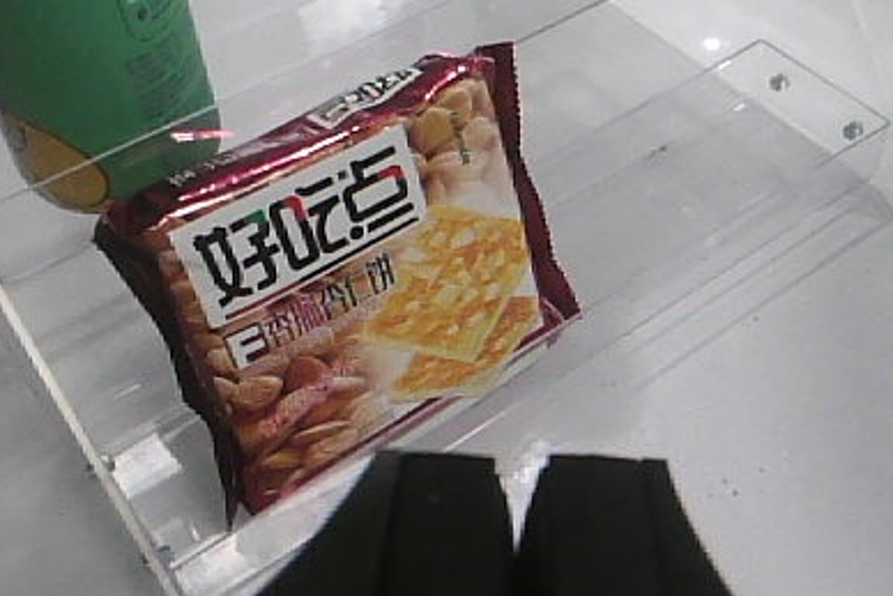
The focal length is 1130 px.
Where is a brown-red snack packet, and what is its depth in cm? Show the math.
Position in the image: (344, 274)
Edges: (176, 363), (533, 187)
Size in the image = sqrt((533 - 176)^2 + (363 - 187)^2) = 398 px
Physical size: about 13.6 cm
Distance = focal length * physical size / size in the image = 1130 * 13.6 / 398 = 38.6 cm
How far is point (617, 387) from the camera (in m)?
0.439
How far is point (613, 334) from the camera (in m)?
0.457
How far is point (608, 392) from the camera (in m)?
0.438
